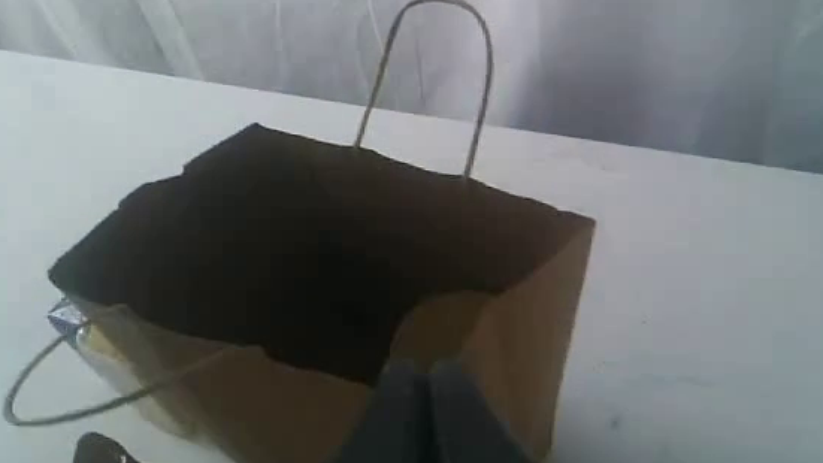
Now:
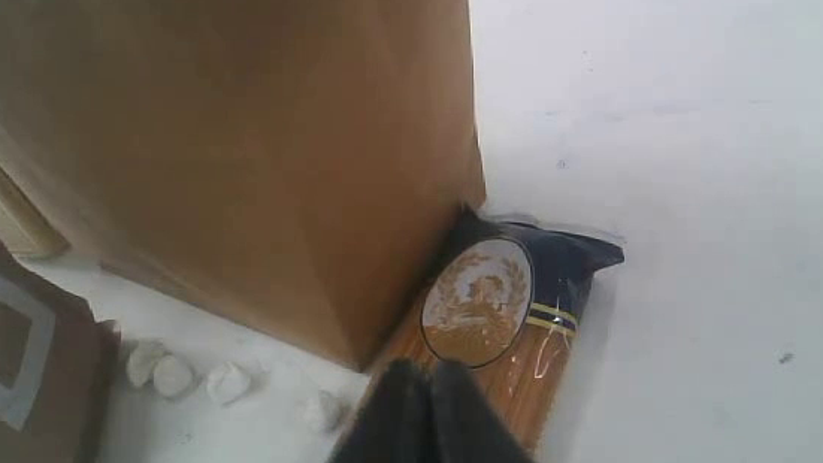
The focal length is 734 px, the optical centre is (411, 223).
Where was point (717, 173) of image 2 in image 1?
[735, 462]
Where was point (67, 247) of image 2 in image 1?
[210, 432]
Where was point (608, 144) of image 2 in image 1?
[651, 410]
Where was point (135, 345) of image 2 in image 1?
out of view
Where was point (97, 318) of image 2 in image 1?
out of view
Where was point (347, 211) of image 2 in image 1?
out of view
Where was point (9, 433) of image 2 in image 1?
out of view
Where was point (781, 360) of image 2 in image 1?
out of view
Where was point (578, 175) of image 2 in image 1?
[625, 438]
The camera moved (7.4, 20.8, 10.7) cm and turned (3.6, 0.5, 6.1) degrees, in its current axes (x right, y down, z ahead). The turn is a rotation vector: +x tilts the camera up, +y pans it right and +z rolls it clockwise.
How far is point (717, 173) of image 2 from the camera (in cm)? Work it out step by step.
Same point in image 1: (735, 462)
Lens distortion: small
Corrected for the turn = (735, 462) rotated by (-3.6, -0.5, -6.1) degrees = (761, 476)
Parallax in y = 476 - 173 = 303 px
Pixels from centre = 476 - 223 = 253 px
Depth = (focal length * move down - pixels from centre * move ahead) / parallax = (734 * 20.8 - 253 * 10.7) / 303 = (15267.2 - 2707.1) / 303 = 12560.1 / 303 = 41.5 cm
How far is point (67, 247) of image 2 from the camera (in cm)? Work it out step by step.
Same point in image 1: (210, 432)
Lens distortion: small
Corrected for the turn = (210, 432) rotated by (-3.6, -0.5, -6.1) degrees = (225, 505)
Parallax in y = 505 - 247 = 258 px
Pixels from centre = 505 - 223 = 282 px
Depth = (focal length * move down - pixels from centre * move ahead) / parallax = (734 * 20.8 - 282 * 10.7) / 258 = (15267.2 - 3017.4) / 258 = 12249.8 / 258 = 47.5 cm
